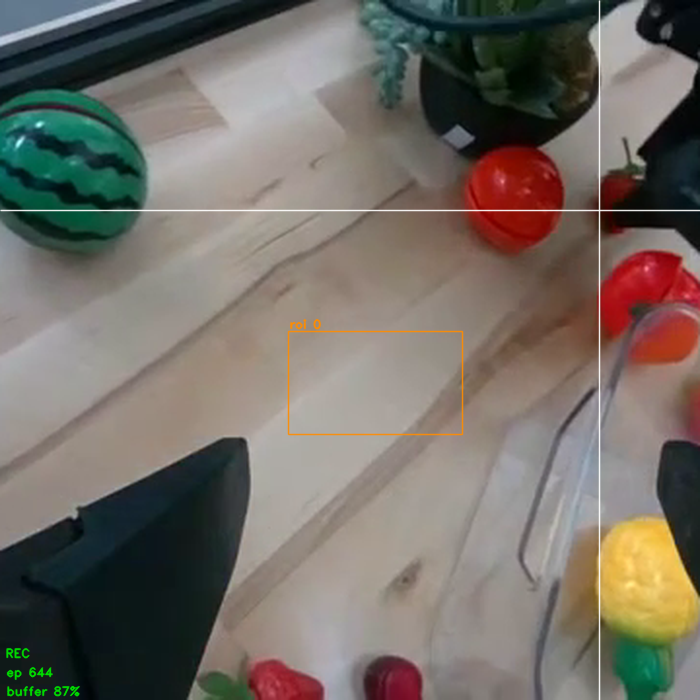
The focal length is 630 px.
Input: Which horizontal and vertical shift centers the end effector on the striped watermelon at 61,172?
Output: Left by 13.6 centimetres, then up by 4.0 centimetres
